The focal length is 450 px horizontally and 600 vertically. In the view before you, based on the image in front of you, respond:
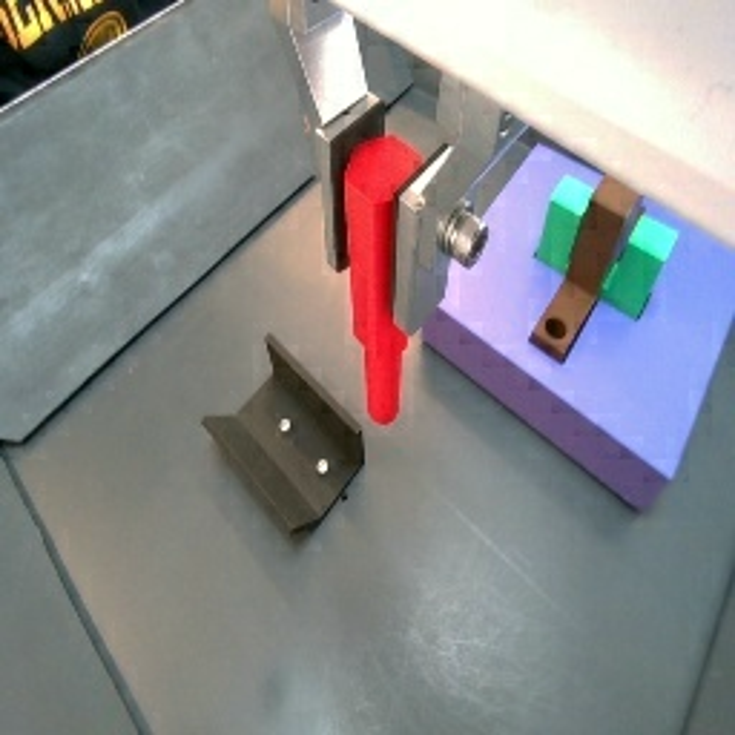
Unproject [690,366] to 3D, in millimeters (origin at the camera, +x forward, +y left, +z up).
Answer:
(375, -280, 1)

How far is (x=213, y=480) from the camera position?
0.414 meters

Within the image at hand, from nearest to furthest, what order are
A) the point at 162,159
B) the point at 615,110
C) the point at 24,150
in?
the point at 615,110, the point at 24,150, the point at 162,159

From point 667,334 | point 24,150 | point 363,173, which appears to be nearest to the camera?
point 363,173

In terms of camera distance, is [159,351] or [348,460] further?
[159,351]

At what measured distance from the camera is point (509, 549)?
1.213ft

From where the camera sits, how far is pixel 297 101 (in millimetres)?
593

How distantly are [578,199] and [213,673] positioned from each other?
423 mm

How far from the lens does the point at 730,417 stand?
41.0 cm

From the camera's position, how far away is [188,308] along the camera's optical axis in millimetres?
512

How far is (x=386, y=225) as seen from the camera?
0.411 feet

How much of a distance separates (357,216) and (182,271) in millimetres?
441

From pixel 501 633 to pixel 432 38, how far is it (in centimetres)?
34.2

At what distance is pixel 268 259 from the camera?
0.539 m

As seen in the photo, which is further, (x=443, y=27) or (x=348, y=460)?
(x=348, y=460)

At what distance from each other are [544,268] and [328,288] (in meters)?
0.228

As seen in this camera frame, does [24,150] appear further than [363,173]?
Yes

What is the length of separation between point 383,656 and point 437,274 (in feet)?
0.915

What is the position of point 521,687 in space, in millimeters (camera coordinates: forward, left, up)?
(325, -119, -176)

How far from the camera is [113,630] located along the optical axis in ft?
1.181

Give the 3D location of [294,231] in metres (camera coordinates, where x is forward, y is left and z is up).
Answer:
(0.559, 0.081, 0.127)

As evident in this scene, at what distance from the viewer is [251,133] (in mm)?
561

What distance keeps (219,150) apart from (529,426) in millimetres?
425
